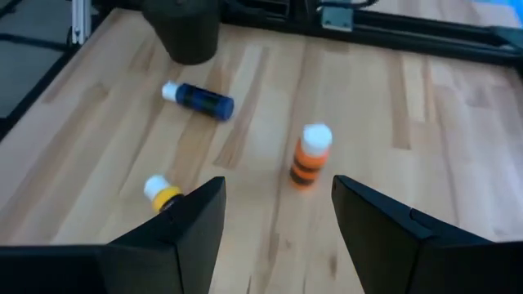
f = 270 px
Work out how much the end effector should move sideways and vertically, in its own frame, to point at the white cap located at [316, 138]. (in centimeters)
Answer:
4.1cm to the right, 2.6cm down
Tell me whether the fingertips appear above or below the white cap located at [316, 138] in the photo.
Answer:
below
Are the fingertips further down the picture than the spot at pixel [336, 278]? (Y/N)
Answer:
N
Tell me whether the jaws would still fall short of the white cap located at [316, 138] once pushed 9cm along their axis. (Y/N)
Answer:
Y
